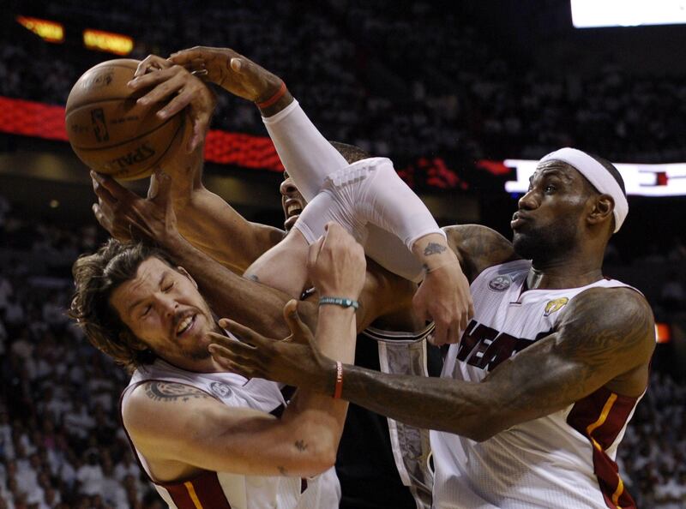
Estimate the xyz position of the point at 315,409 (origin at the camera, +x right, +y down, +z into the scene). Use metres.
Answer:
(-0.08, 0.43, 2.52)

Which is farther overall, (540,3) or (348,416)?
(540,3)

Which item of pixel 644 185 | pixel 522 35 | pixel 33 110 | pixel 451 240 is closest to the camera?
pixel 451 240

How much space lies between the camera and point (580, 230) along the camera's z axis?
328 cm

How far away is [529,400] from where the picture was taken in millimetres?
2736

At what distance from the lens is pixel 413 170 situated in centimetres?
1366

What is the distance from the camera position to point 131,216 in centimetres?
287

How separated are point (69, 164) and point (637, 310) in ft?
35.0

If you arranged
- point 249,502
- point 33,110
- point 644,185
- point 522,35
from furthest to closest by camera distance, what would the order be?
point 522,35 > point 644,185 > point 33,110 > point 249,502

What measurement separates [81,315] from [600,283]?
1.77m

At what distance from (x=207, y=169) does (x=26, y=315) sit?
3316mm

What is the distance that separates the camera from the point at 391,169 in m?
3.11

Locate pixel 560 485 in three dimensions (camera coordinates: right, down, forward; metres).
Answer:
(0.70, 0.74, 2.90)

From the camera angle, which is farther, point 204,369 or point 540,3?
point 540,3

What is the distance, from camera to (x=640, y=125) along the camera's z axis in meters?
15.9

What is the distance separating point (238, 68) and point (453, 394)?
1351mm

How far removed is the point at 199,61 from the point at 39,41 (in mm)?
10448

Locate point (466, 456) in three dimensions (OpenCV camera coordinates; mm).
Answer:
(422, 688, 3076)

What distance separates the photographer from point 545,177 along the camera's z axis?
3.38 meters

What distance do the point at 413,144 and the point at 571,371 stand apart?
12.0 metres

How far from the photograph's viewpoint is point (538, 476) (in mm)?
2918

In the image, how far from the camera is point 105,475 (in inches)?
347

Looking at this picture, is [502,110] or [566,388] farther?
[502,110]
